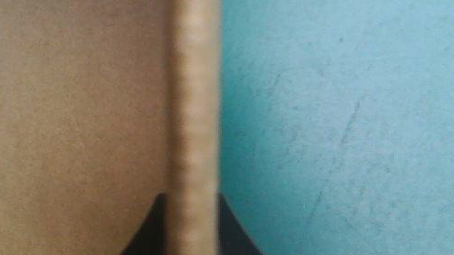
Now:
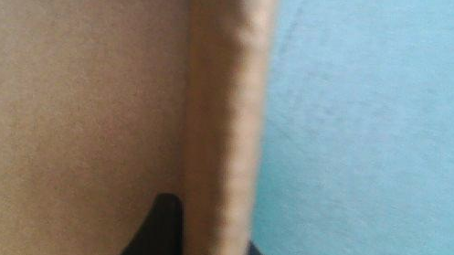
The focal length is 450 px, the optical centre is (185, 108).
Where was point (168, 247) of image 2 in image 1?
on the gripper
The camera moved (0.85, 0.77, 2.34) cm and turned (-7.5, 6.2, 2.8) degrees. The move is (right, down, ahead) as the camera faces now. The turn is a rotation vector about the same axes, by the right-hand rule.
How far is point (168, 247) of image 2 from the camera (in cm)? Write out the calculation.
Same point in image 1: it moves with the camera, so can't triangulate
Estimated depth ≈ 9.1 cm
